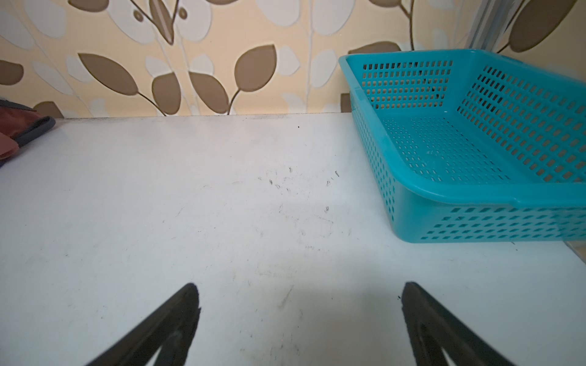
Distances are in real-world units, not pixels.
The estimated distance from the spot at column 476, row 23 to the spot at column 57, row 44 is 82.9 centimeters.
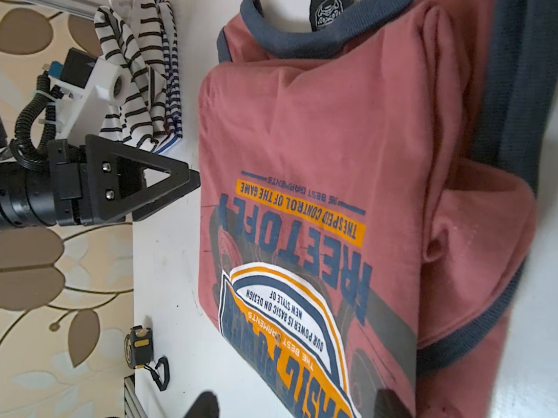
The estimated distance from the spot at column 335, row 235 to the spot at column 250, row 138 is 10.1 centimeters.
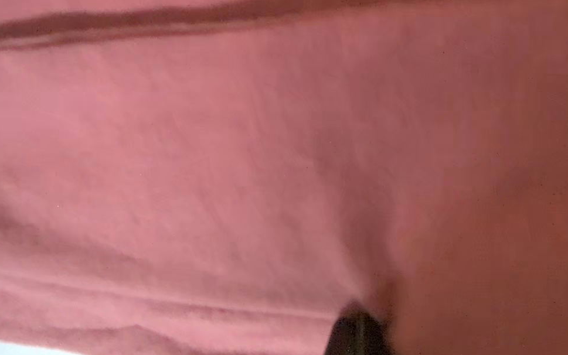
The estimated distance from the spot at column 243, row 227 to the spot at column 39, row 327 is 10.0 centimeters.
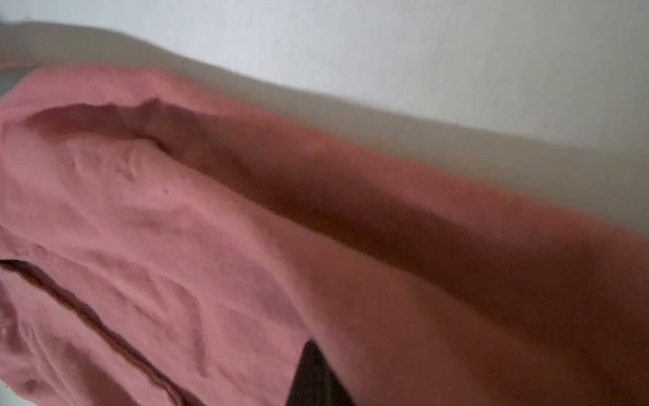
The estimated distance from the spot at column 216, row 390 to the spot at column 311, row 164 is 9.5 centimeters.
